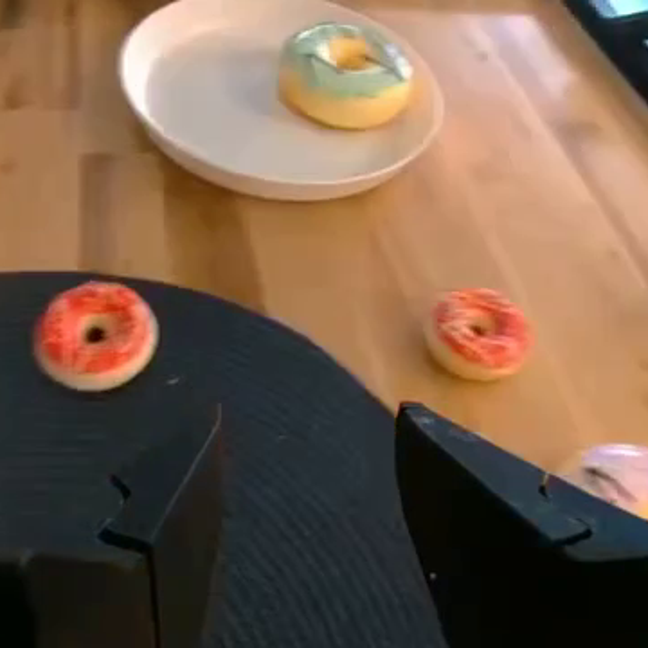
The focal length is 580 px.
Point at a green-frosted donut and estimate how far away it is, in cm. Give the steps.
Location: (344, 72)
Edge pixels: (279, 70), (415, 83)
Apparent size = √((415 - 279)² + (83 - 70)²) = 137 px
Actual size ≈ 8.3 cm
Depth = focal length · actual size / apparent size = 580 · 8.3 / 137 = 35.1 cm
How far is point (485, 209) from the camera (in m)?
0.34
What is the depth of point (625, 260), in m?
0.33
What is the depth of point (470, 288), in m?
0.30
